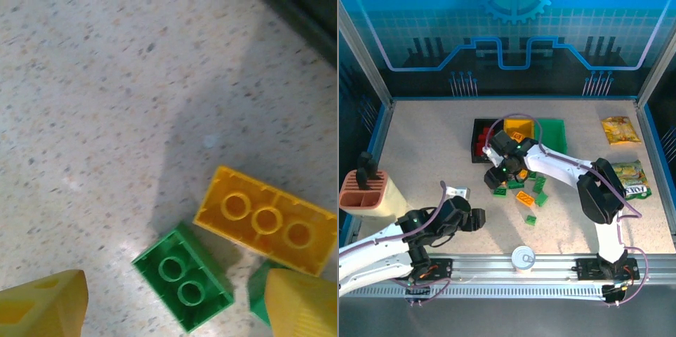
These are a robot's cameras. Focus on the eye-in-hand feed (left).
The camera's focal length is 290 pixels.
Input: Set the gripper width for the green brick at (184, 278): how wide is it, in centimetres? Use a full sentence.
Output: Width-wise, the green brick at (184, 278) comes in at 4.7 cm.
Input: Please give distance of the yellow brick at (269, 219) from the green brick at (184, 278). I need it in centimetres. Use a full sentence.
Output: The distance from the yellow brick at (269, 219) to the green brick at (184, 278) is 5.4 cm.
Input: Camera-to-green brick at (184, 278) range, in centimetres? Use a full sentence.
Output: The depth of the green brick at (184, 278) is 15.1 cm.
